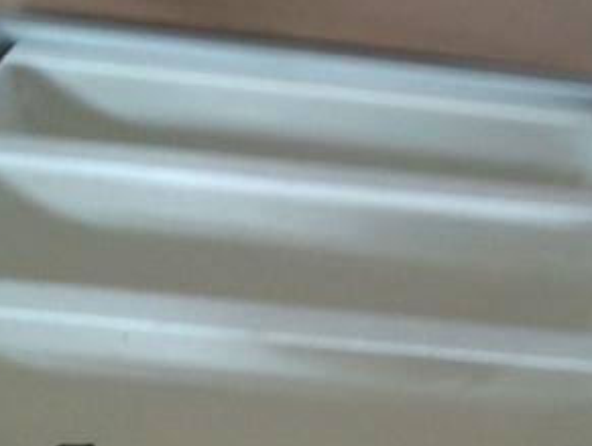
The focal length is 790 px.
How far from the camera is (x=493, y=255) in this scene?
284 millimetres

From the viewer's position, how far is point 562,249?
278mm

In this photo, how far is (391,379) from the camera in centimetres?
22.9

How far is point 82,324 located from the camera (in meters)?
0.227

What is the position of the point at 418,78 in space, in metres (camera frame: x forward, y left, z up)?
(0.327, -0.052, 0.061)

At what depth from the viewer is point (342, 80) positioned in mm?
328

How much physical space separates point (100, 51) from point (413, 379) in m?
0.193

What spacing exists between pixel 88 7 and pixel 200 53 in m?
0.054

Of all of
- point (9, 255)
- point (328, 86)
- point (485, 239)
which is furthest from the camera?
point (328, 86)

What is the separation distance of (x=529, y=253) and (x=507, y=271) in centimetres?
1.2

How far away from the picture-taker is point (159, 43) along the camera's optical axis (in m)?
0.331

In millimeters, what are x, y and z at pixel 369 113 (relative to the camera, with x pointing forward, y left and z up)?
(328, -31, 46)

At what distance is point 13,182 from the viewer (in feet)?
0.924

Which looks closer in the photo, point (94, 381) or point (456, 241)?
point (94, 381)

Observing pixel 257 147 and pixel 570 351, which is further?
pixel 257 147

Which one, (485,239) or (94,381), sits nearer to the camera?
(94,381)

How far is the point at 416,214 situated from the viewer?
27.6cm

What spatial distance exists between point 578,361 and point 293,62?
17.3 cm

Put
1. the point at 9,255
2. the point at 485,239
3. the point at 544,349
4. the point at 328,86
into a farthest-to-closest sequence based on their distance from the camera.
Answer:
the point at 328,86, the point at 9,255, the point at 485,239, the point at 544,349

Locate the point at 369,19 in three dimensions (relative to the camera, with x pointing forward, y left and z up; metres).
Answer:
(0.328, -0.031, 0.086)

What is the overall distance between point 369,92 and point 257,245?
82 millimetres

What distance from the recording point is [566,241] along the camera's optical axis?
10.84 inches

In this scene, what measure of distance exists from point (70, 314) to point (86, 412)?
3.8 cm
